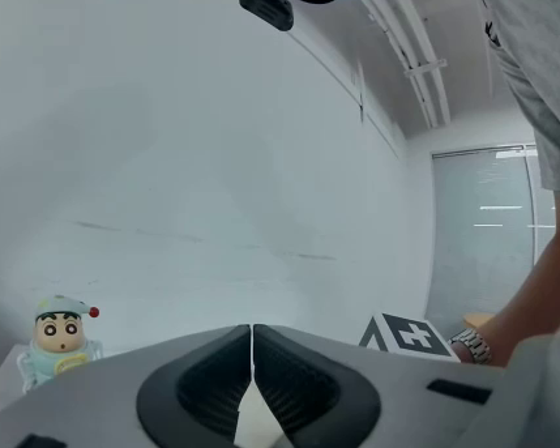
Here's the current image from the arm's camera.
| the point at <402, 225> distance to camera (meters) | 1.8 |
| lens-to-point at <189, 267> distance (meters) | 0.5 |
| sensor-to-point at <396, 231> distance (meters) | 1.7 |
